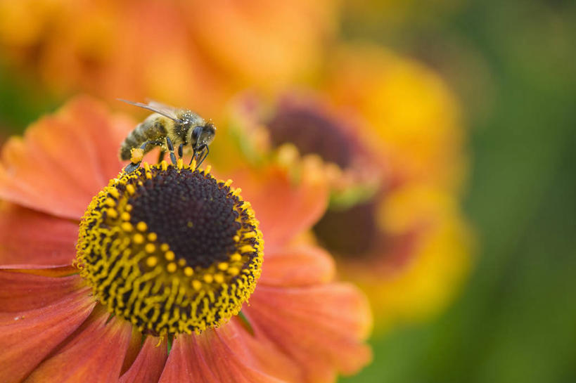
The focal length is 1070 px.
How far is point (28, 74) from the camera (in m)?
0.182
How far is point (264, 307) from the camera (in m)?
0.132
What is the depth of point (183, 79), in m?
0.187
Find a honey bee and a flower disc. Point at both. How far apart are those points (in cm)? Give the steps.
Honey bee: at (167, 134), depth: about 13.5 cm
Flower disc: at (169, 249), depth: about 11.6 cm
Difference across the image: about 1.4 cm
Depth difference = 13.5 - 11.6 = 1.9 cm
Straight-line distance = sqrt(difference across the image^2 + depth difference^2) = sqrt(1.4^2 + 1.9^2) = 2.4 cm
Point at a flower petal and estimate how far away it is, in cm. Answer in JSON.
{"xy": [314, 327], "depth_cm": 13.3}
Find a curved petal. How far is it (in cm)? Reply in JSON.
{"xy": [282, 203], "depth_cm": 14.9}
